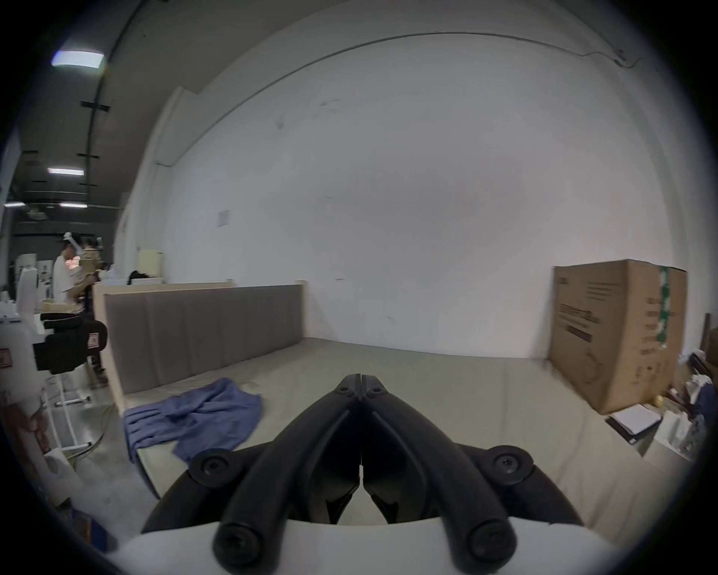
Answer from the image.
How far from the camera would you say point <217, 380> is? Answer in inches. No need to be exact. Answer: Roughly 24 in.
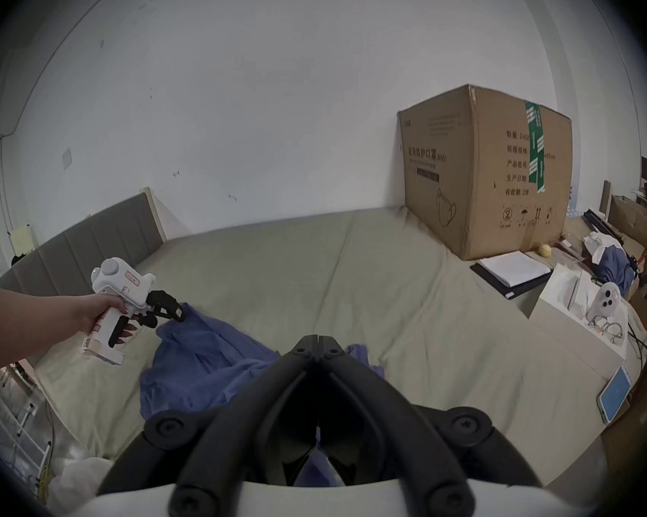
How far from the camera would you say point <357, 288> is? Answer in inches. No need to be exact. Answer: Roughly 20 in.
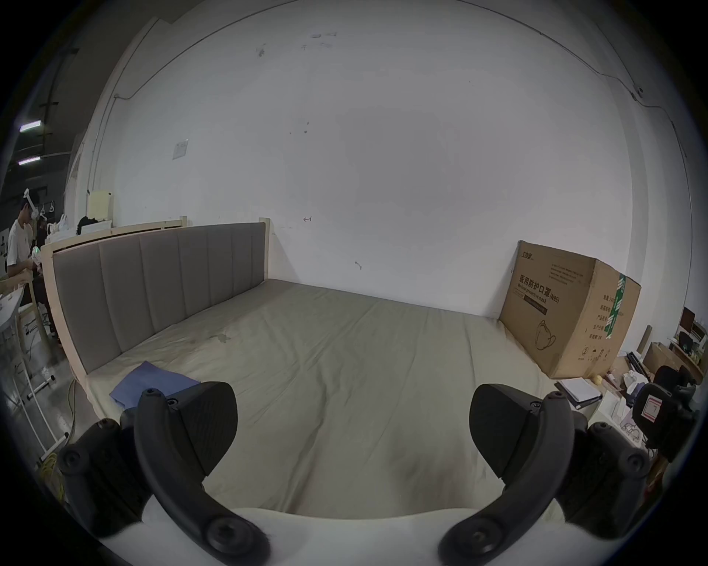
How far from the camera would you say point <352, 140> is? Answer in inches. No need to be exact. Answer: Roughly 39 in.
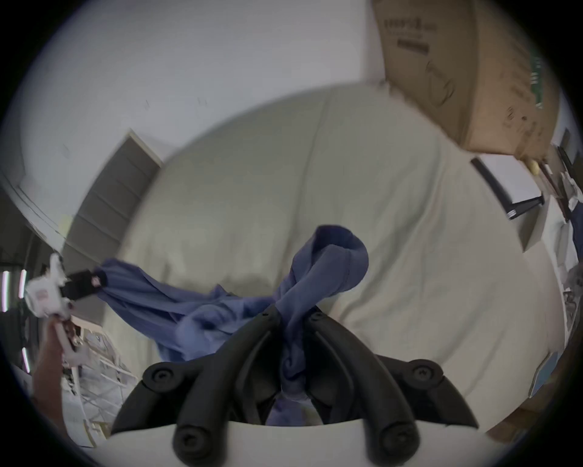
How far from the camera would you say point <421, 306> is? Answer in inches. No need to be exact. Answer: Roughly 7 in.
